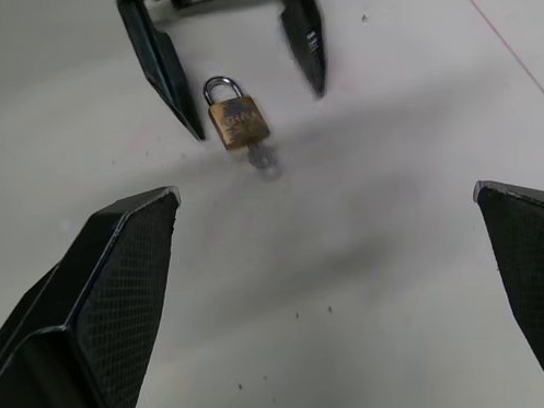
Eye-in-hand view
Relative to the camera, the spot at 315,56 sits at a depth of 22.3 cm.
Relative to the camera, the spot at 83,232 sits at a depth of 7.2 cm.
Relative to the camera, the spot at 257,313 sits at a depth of 17.7 cm.
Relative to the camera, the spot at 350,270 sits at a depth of 19.8 cm.
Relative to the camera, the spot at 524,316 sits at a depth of 8.4 cm.
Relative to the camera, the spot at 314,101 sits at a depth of 23.6 cm.
